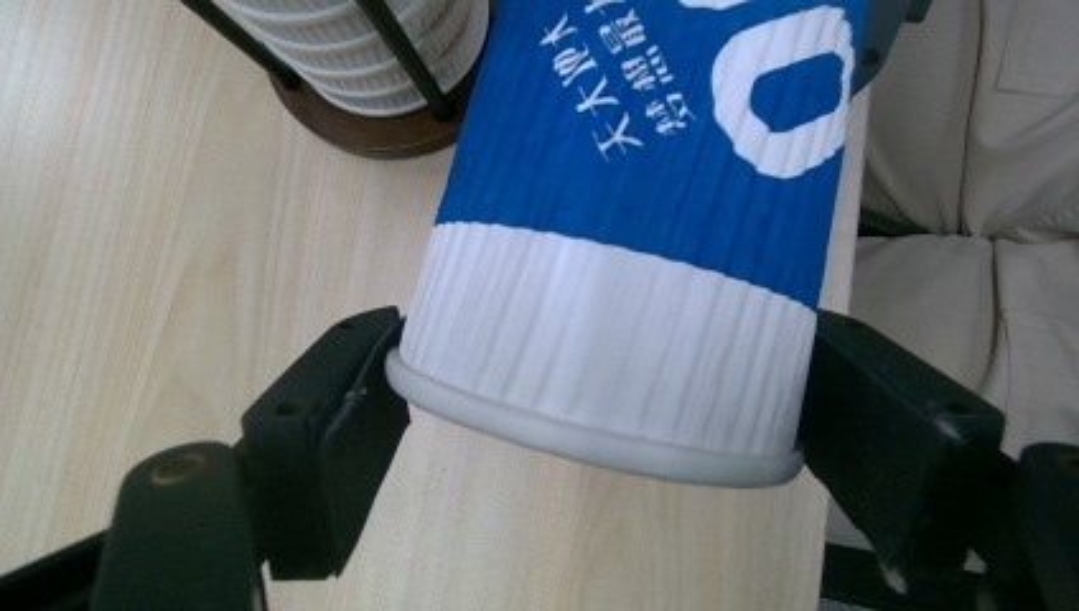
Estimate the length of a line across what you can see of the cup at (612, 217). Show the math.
Physical size ≈ 5.1 cm
Edges: (447, 194), (825, 248)
Size in the image = sqrt((825 - 447)^2 + (248 - 194)^2) = 382 px
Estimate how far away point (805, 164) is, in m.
0.070
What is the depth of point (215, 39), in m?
0.231
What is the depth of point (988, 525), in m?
0.067
